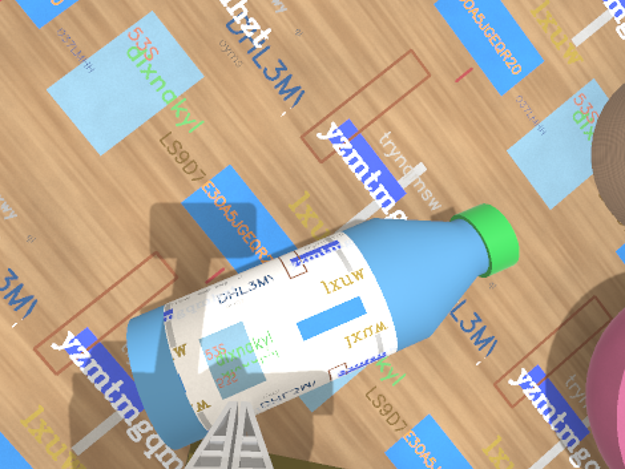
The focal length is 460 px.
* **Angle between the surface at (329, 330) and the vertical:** 88°
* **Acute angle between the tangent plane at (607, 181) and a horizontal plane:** 90°
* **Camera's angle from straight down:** 10°
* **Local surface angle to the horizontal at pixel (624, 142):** 89°
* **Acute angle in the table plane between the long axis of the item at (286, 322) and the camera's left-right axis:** 22°
